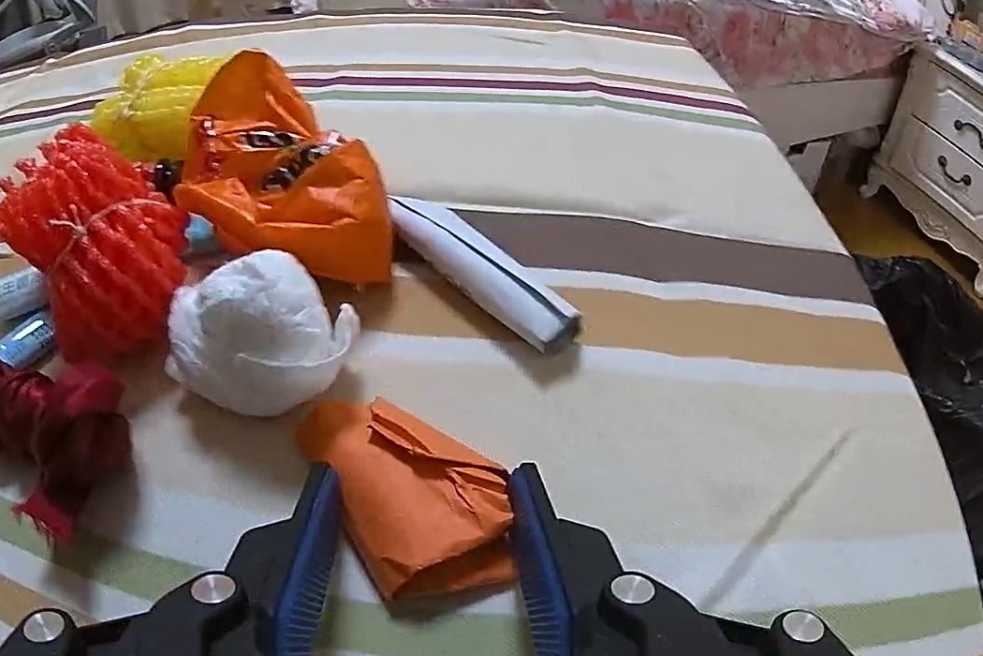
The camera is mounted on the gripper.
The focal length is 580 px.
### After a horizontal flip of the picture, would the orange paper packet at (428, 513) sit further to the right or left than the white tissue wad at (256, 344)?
left

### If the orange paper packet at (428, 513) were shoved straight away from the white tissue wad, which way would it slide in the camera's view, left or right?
right

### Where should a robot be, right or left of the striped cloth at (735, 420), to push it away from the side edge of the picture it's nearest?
right

